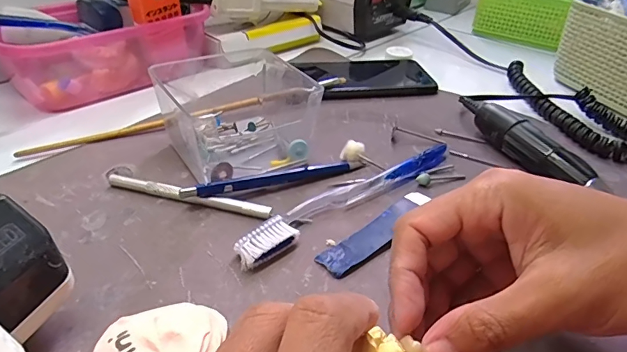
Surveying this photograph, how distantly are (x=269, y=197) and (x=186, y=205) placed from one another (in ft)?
0.180

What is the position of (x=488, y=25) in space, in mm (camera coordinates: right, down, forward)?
(241, -208, 607)

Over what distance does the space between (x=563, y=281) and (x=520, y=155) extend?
194mm

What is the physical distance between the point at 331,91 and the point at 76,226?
24.9cm

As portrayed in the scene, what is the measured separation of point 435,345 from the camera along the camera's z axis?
0.561 feet

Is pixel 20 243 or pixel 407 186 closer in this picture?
pixel 20 243

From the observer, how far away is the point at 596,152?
361mm

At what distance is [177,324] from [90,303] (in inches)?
2.77

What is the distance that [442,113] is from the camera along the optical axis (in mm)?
411

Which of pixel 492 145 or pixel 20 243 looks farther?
pixel 492 145

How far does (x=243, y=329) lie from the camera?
0.128 metres

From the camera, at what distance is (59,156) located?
327mm

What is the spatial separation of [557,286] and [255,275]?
147 mm

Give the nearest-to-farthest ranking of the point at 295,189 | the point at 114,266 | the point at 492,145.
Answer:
the point at 114,266 < the point at 295,189 < the point at 492,145

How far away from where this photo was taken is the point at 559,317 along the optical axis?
16.0 centimetres

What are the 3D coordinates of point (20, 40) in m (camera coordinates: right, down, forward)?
(-0.276, -0.128, 0.414)

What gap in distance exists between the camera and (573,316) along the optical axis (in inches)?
6.29

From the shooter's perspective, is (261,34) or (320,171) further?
(261,34)

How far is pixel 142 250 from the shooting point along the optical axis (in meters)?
0.254

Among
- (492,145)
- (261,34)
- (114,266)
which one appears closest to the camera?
(114,266)

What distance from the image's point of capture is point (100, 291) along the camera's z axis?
22.8 centimetres

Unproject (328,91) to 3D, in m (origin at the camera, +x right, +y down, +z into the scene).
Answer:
(0.014, -0.081, 0.420)

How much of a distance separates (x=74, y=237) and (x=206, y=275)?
8.8 centimetres
